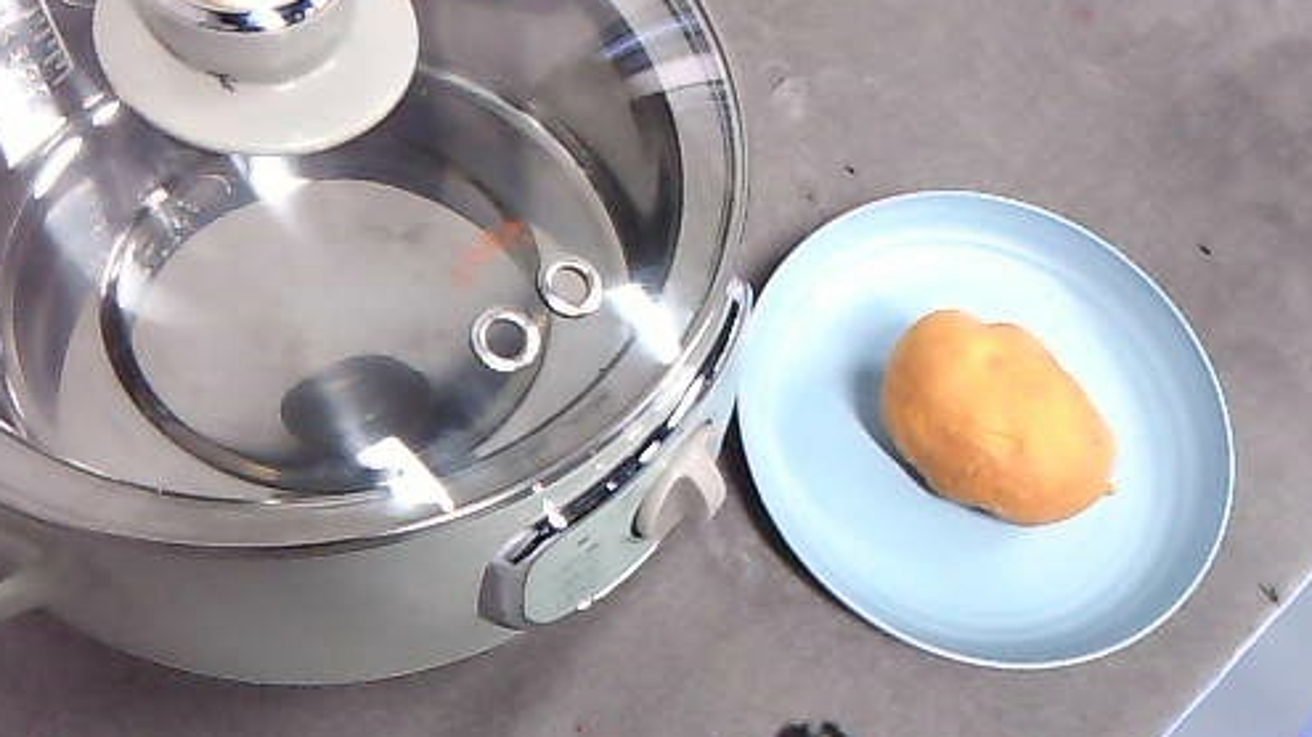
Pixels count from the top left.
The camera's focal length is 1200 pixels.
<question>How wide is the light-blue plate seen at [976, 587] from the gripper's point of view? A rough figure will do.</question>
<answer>20 centimeters</answer>
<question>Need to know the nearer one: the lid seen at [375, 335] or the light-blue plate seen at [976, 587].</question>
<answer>the lid</answer>
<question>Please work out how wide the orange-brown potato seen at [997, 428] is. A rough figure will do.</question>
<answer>6 centimeters</answer>
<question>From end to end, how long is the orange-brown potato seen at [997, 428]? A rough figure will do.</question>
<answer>9 centimeters</answer>
